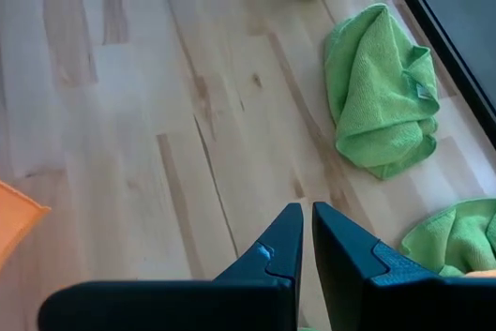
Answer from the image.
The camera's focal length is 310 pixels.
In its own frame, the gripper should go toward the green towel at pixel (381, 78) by 10.1 cm right and 2.9 cm up.
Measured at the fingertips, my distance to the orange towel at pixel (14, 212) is 25.6 cm.
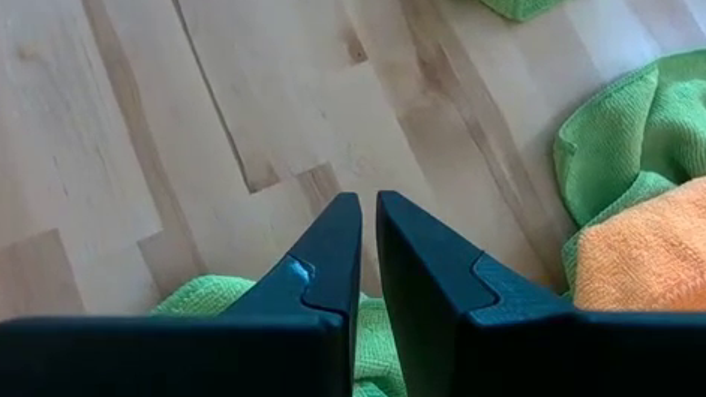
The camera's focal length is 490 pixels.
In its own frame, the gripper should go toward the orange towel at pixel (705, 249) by 14.8 cm right and 6.2 cm down.
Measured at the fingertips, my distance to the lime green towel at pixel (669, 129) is 23.9 cm.
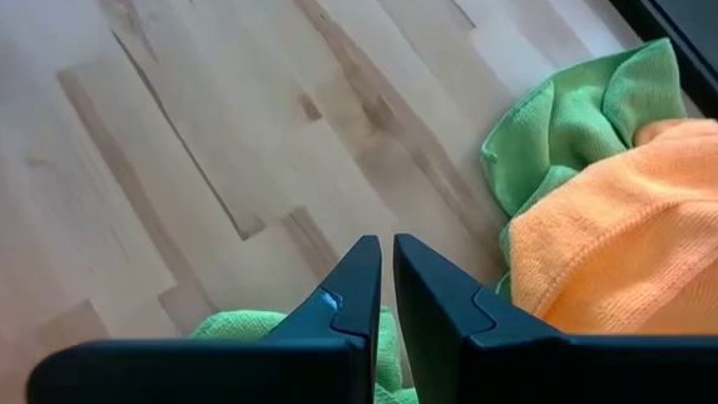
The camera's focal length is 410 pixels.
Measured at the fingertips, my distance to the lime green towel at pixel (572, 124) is 23.2 cm.
